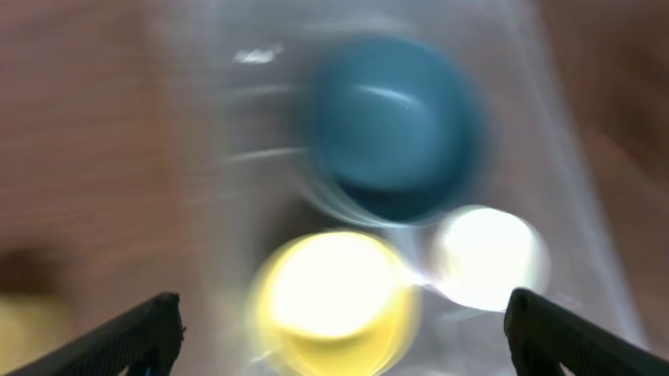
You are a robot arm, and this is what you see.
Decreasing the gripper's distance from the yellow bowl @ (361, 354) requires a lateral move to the right.
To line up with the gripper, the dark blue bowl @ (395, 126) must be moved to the left in this image.
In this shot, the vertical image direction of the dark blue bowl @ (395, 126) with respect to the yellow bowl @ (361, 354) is up.
